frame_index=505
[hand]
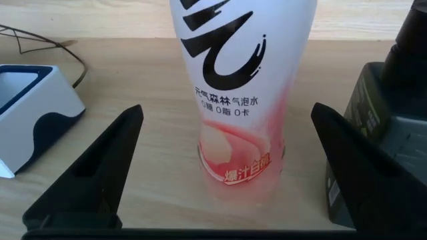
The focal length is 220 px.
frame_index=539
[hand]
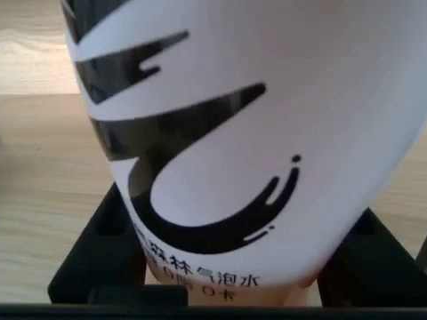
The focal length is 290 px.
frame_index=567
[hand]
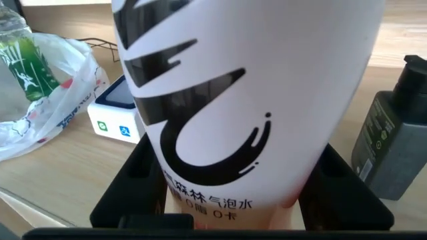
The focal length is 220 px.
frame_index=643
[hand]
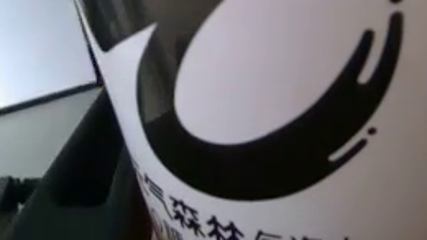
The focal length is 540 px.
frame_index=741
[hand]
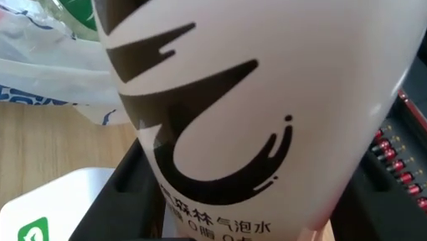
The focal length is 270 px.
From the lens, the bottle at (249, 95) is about 5.4 cm away.
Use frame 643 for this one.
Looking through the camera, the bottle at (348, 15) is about 5.3 cm away.
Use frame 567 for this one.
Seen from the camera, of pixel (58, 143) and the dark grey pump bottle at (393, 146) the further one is pixel (58, 143).
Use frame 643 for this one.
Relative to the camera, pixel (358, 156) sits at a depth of 6.3 cm.
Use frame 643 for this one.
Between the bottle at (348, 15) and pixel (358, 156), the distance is 1.8 cm.
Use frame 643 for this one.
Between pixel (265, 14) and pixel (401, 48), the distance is 1.5 cm.
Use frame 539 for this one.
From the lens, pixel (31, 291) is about 17.7 cm away.
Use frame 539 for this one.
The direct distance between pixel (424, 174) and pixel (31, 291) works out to 30.2 cm.
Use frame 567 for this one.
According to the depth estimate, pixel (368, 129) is 23.4 cm from the camera.
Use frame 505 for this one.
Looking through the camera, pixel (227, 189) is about 19.0 cm away.
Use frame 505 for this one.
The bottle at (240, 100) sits 10.4 cm from the camera.
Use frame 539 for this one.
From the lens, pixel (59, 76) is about 45.1 cm away.
